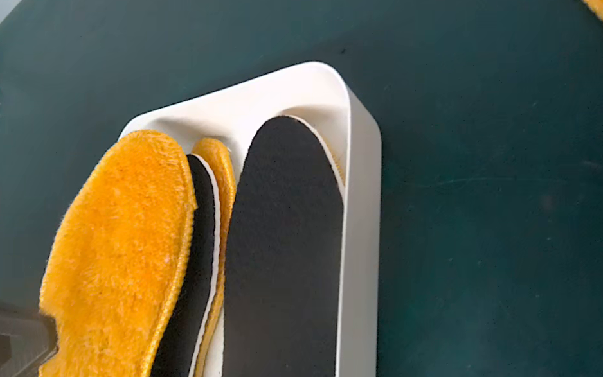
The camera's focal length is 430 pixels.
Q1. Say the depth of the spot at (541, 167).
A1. The depth is 6.9 in.

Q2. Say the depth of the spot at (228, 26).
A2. The depth is 11.8 in.

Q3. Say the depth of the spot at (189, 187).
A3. The depth is 9.5 in.

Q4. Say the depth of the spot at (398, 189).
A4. The depth is 8.1 in.

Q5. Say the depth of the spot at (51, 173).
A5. The depth is 16.7 in.

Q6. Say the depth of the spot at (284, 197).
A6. The depth is 8.5 in.

